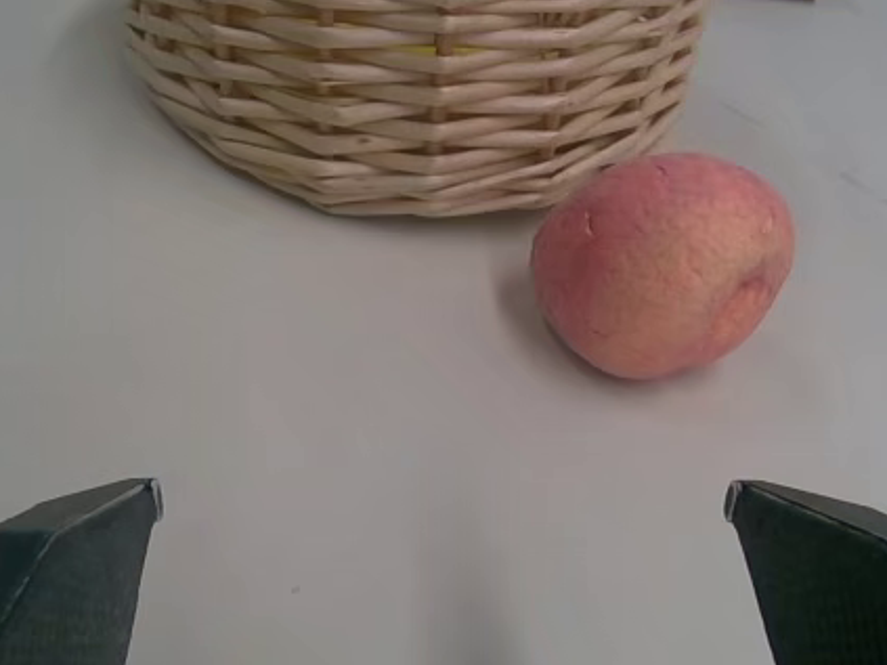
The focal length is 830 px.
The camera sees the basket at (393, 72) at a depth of 21.5 centimetres.
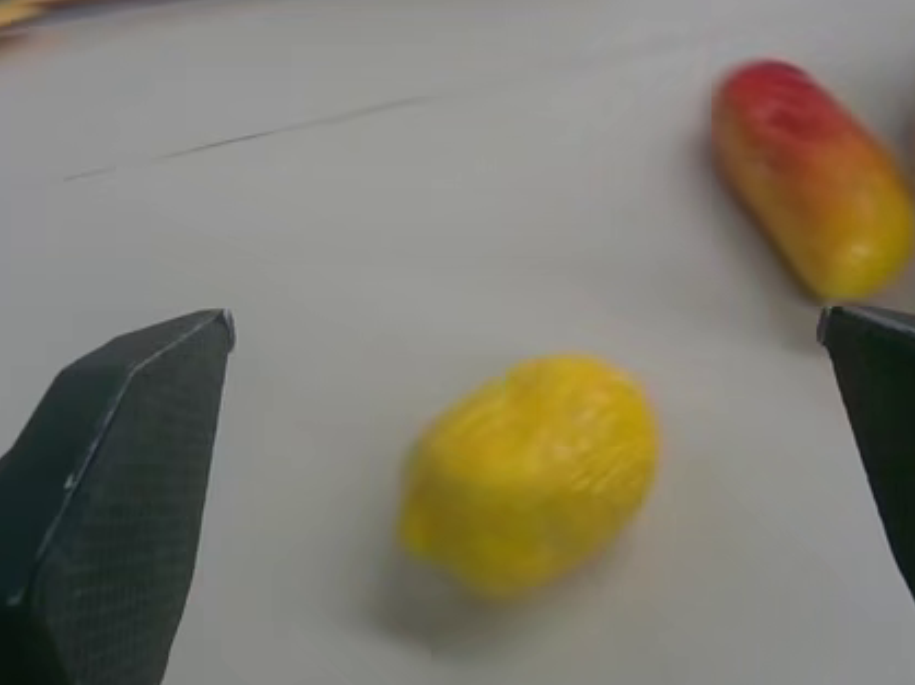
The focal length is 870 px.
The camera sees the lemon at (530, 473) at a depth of 20.3 centimetres.
